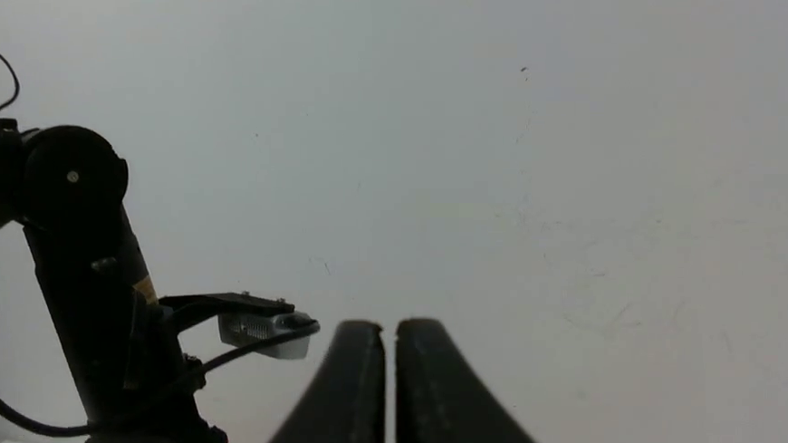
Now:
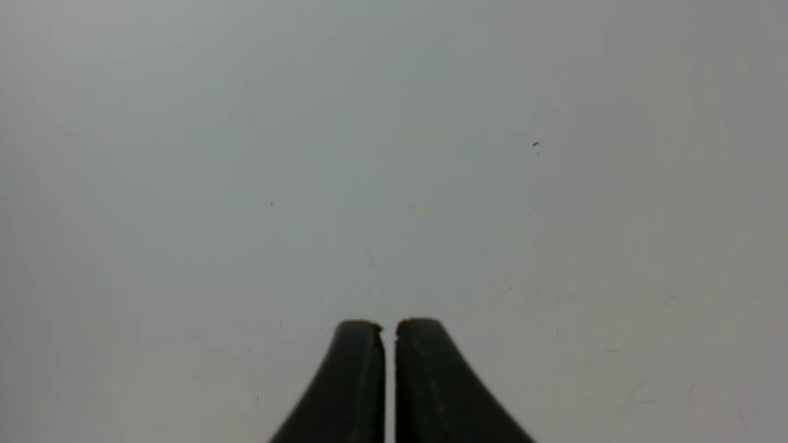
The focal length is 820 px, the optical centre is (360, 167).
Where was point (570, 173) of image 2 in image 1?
[552, 94]
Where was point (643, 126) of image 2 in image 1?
[627, 44]
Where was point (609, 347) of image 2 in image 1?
[589, 268]
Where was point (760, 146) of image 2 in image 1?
[745, 62]
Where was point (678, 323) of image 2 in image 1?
[659, 243]
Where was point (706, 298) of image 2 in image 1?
[687, 217]
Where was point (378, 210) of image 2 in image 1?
[358, 135]
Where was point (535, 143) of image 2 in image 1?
[517, 64]
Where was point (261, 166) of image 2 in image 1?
[238, 92]
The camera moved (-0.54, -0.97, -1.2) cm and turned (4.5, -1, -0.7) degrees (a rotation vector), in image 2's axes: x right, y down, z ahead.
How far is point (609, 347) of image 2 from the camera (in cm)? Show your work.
In image 1: (589, 268)
Lens distortion: small
With the camera's turn undone = (589, 268) rotated by (-4.5, 1, 0.7) degrees = (606, 338)
Shift in y = 338 - 347 = -9 px, too small to triangulate
Depth ≈ 62.5 cm
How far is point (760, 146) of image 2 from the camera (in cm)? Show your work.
In image 1: (745, 62)
Lens distortion: small
With the camera's turn undone = (745, 62) rotated by (-4.5, 1, 0.7) degrees = (761, 131)
Shift in y = 131 - 146 = -15 px
Pixels from centre = 131 - 167 = -36 px
Depth = (focal length · move down - pixels from centre · move ahead) / shift = (820 · (-0.97) - (-36) · (-1.2)) / (-15) = (-795.4 - 43.2) / (-15) = -838.6 / (-15) = 55.9 cm
